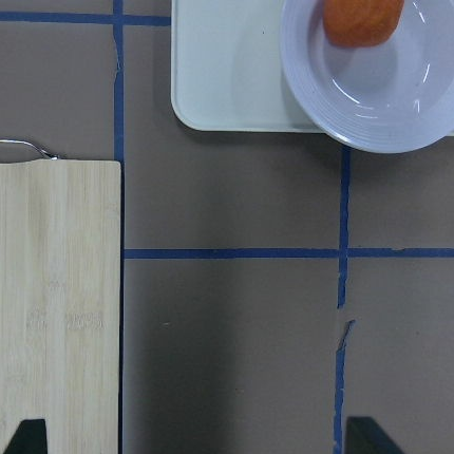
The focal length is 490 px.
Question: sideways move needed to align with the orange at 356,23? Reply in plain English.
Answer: That's 6.9 inches to the right.

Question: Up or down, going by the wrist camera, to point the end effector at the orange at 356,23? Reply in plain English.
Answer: Up, in the camera frame.

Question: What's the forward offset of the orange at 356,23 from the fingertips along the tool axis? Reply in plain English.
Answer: 12.6 inches more.

